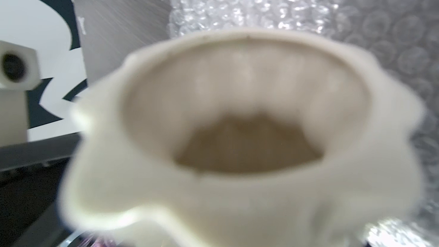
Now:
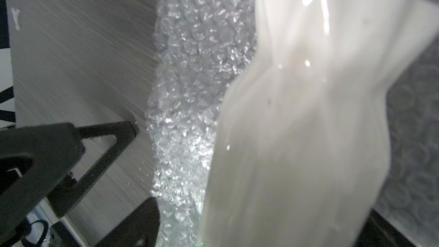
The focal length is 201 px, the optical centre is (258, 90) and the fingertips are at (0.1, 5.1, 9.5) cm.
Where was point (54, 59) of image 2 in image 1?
[110, 58]
